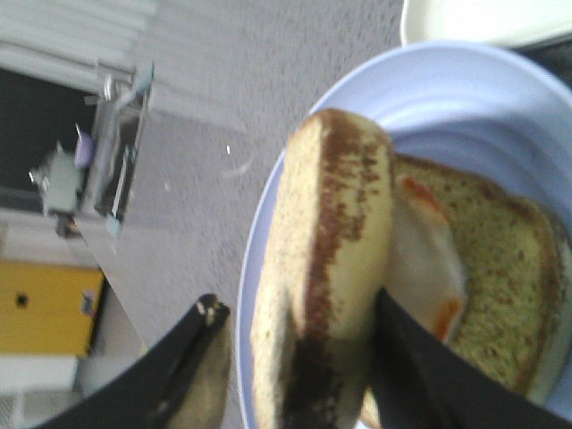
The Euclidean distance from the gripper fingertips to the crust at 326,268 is 2.5 cm.
